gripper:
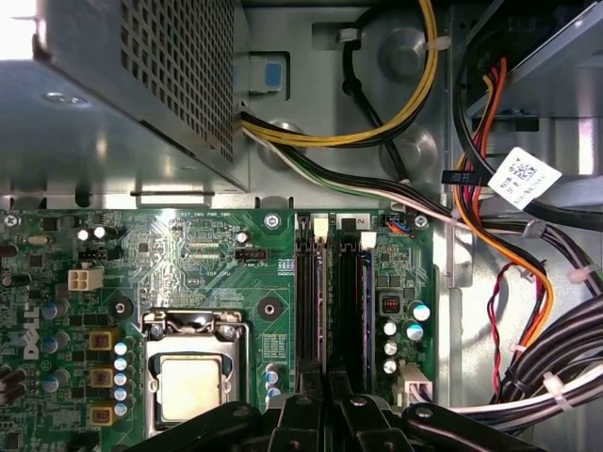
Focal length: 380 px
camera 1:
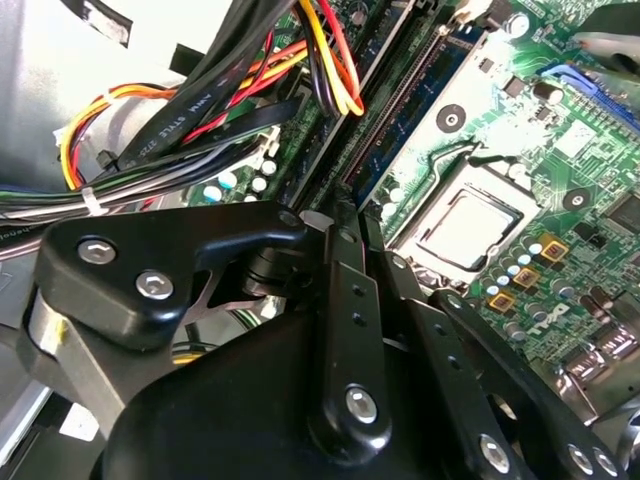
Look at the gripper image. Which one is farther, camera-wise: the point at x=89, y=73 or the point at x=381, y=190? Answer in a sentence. It's the point at x=381, y=190.
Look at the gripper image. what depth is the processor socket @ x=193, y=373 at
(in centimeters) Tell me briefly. Looks like 18 centimeters.
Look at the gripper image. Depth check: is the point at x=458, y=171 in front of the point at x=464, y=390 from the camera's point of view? yes
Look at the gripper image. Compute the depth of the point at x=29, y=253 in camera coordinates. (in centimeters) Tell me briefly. 19 centimeters or so.
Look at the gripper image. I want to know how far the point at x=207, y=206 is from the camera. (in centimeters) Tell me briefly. 19 centimeters or so.
